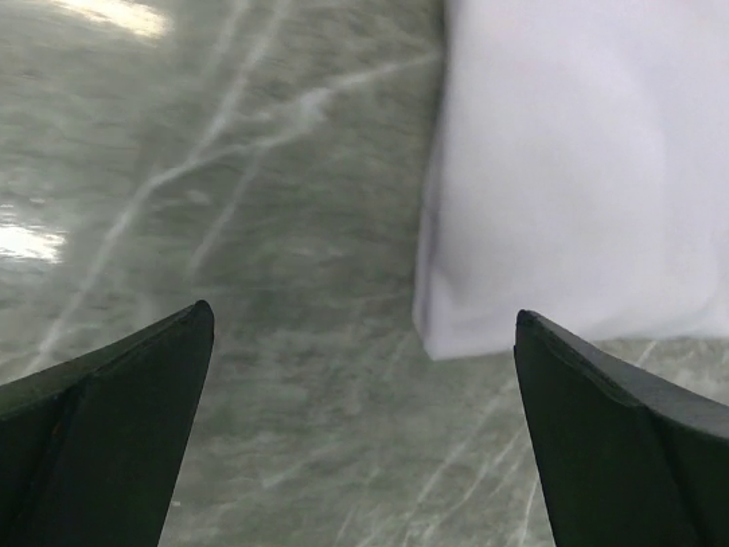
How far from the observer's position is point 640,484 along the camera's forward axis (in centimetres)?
7.6

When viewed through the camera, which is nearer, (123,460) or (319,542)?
(123,460)

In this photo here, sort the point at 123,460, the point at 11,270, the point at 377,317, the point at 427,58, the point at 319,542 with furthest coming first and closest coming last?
the point at 319,542, the point at 377,317, the point at 427,58, the point at 11,270, the point at 123,460

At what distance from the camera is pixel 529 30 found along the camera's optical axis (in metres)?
0.198

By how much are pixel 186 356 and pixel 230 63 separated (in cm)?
11.4

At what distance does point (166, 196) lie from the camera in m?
0.198

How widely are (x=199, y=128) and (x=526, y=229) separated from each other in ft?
0.448

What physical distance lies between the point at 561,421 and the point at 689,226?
0.195 meters

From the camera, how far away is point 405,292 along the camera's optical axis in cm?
24.7

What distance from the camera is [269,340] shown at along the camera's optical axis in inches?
9.03

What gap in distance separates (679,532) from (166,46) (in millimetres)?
196

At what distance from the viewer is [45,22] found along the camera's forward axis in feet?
0.555

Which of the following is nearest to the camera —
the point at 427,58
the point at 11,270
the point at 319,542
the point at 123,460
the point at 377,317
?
the point at 123,460

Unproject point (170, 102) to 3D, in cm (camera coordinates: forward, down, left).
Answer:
(18.9, -6.1, 7.0)

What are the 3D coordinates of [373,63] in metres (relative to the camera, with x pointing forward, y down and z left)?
(0.210, -0.085, -0.004)

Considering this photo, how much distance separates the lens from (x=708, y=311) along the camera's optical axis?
277 millimetres

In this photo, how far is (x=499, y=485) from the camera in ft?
1.009

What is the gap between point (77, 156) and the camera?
0.603ft

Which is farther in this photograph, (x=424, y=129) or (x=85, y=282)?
(x=424, y=129)

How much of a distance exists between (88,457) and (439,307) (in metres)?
0.158

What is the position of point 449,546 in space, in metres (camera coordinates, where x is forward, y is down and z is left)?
(0.307, 0.158, -0.050)

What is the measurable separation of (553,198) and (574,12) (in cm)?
7.5
